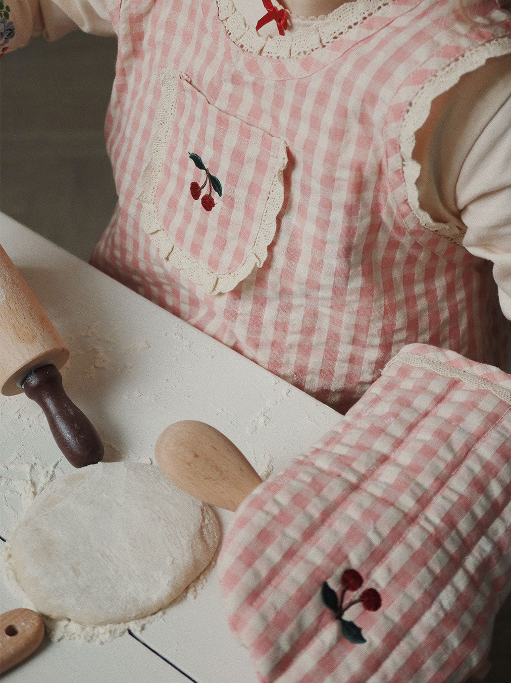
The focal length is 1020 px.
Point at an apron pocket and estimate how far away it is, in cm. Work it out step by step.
Location: (209, 188)
Endpoints: (184, 75), (229, 290)
Size in pixels = √((229 − 184)² + (290 − 75)²) = 220 px
True size ≈ 15.6 cm
Distance = focal length × true size ÷ size in pixels = 1020 × 15.6 ÷ 220 = 72.3 cm
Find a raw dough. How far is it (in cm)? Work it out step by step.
Location: (111, 544)
Endpoints: (11, 565), (216, 522)
Size in pixels = √((216 − 11)² + (565 − 522)²) = 209 px
True size ≈ 12.2 cm
Distance = focal length × true size ÷ size in pixels = 1020 × 12.2 ÷ 209 = 59.5 cm
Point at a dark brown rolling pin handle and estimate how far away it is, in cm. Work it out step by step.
Location: (63, 417)
Endpoints: (33, 370), (93, 463)
Size in pixels = √((93 − 33)² + (463 − 370)²) = 111 px
True size ≈ 7.0 cm
Distance = focal length × true size ÷ size in pixels = 1020 × 7.0 ÷ 111 = 64.3 cm
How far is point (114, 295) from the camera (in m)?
0.758
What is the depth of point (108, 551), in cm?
59.1
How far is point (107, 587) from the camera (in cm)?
58.0
